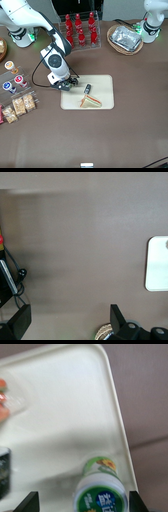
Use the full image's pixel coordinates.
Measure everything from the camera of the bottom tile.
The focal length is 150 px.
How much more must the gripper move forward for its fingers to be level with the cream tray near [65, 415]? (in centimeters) 6.9 cm forward.
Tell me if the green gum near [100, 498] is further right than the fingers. yep
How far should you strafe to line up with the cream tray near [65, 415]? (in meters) That's 0.031 m left.
